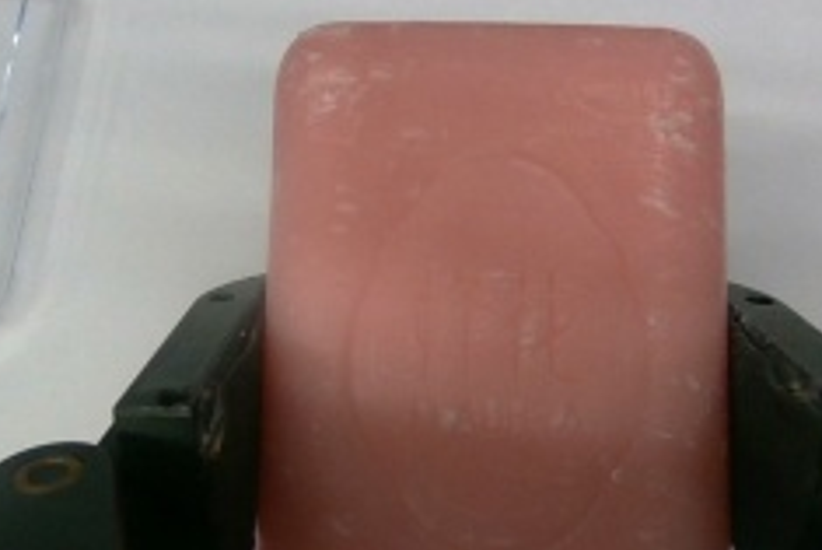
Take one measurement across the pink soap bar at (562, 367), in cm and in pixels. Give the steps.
Real size ≈ 5.0 cm
Edges: (267, 367), (722, 367)
Apparent size = 722 - 267 = 455 px
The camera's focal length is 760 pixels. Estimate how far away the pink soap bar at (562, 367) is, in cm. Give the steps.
Depth = focal length * real size / apparent size = 760 * 5.0 / 455 = 8.4 cm
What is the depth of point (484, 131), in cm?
7.7
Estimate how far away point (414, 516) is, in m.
0.081
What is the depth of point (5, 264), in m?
0.245
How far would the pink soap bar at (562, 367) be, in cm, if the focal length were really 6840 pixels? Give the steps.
Depth = focal length * real size / apparent size = 6840 * 5.0 / 455 = 75.2 cm
